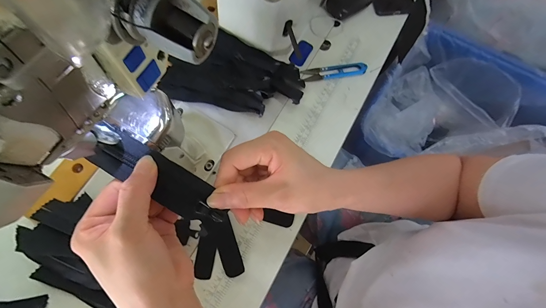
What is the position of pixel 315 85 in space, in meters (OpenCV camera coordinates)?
(0.073, -0.118, 0.437)

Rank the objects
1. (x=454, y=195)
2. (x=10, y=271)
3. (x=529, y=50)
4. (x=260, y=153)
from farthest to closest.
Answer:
(x=529, y=50) > (x=10, y=271) > (x=454, y=195) > (x=260, y=153)

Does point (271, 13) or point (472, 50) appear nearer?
point (271, 13)

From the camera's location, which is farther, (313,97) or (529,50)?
(529,50)

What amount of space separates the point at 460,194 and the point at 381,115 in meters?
0.303

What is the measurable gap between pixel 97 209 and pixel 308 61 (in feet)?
1.286

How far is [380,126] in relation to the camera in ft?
1.788

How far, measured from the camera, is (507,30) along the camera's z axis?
2.192 feet

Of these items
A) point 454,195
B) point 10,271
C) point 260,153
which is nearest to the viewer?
point 260,153

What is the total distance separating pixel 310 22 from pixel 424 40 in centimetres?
43.0

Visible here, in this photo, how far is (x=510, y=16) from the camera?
648 mm

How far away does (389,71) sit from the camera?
65.9cm

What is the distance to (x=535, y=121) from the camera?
0.705m

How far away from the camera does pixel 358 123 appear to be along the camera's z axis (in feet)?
2.081

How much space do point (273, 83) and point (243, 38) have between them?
10.1cm

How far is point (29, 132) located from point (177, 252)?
148 millimetres

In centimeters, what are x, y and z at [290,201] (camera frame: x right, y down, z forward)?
(1.5, 4.0, 21.4)

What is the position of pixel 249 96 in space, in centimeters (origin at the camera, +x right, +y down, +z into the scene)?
(-3.6, -8.9, 39.3)

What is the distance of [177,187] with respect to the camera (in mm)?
203

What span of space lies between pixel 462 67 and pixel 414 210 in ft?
1.718

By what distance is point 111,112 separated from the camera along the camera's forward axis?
206 millimetres

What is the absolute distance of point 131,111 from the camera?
209mm

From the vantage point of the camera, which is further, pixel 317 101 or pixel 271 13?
pixel 317 101
